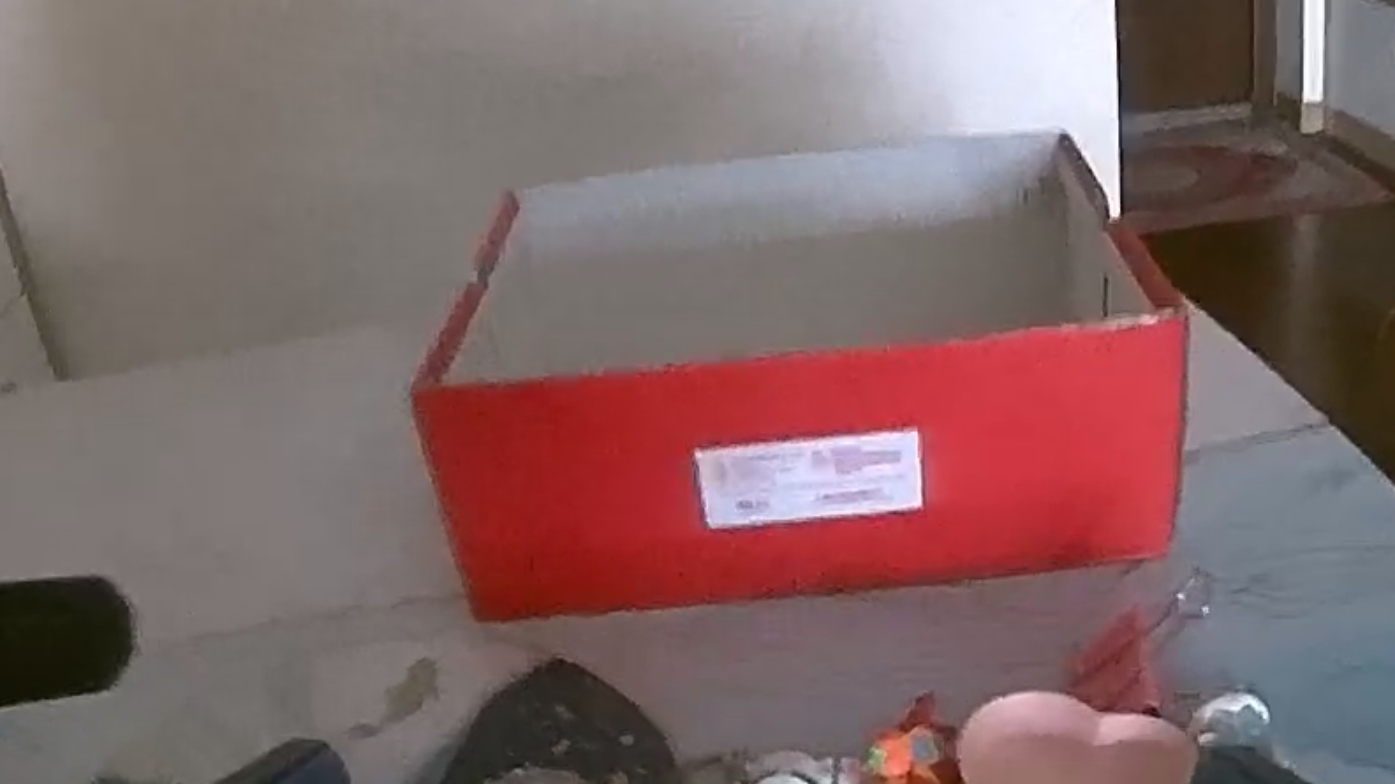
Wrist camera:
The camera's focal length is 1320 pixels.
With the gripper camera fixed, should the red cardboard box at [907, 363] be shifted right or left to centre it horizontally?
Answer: Left.
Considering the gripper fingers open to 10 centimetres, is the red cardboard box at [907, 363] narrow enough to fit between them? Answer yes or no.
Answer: No.
